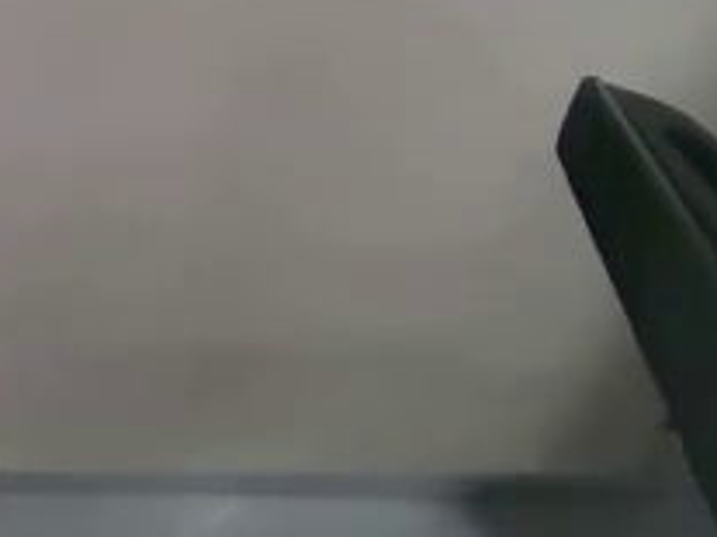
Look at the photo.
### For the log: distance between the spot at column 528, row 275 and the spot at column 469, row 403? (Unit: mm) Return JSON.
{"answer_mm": 119}

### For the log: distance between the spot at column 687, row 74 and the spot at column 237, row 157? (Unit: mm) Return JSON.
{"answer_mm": 198}

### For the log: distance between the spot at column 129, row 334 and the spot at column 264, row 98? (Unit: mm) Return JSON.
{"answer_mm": 184}

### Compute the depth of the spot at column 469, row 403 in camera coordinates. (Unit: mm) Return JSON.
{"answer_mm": 719}

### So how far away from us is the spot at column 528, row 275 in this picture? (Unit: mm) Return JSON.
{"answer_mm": 631}

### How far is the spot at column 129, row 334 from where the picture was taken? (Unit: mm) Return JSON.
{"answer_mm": 621}

